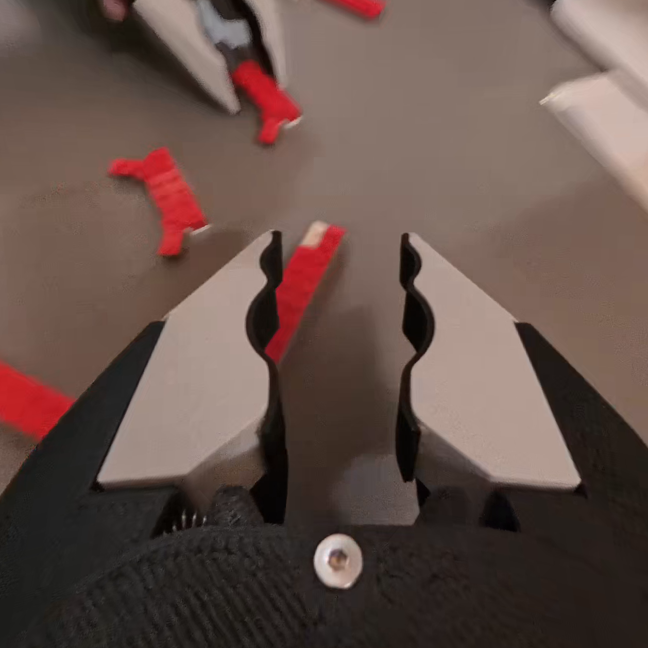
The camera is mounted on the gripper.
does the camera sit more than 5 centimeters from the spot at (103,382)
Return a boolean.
true

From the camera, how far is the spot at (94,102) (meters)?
0.220 meters

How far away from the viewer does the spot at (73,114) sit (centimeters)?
21.7 centimeters

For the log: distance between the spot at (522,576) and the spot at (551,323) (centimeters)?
15.9 centimeters

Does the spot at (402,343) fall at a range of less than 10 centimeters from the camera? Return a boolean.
false

